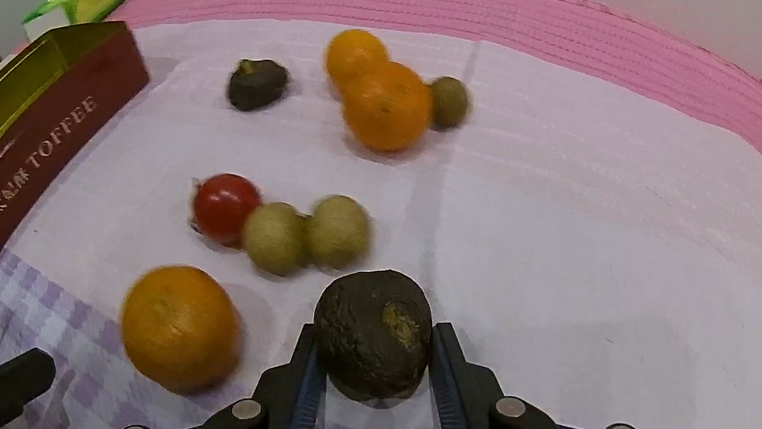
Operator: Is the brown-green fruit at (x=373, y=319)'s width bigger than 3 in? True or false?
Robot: false
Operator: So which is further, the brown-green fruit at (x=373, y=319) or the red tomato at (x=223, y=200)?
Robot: red tomato
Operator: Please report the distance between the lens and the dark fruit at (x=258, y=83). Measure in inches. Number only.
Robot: 7.5
